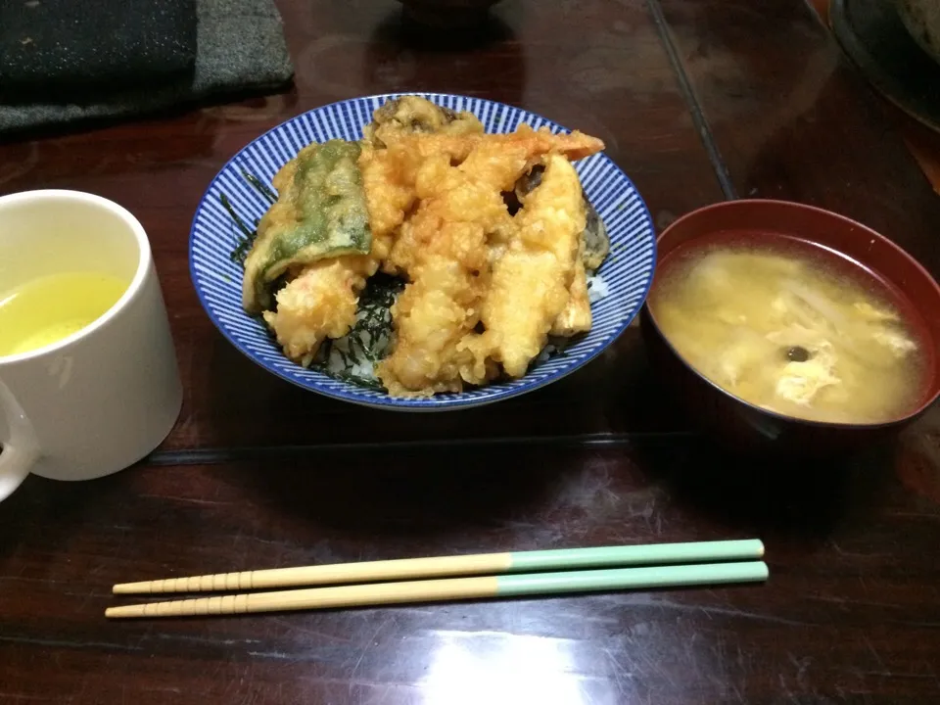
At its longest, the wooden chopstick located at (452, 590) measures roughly 22.0 cm.
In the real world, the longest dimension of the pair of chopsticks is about 22.0 cm.
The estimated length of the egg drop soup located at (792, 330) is 10.7 cm.
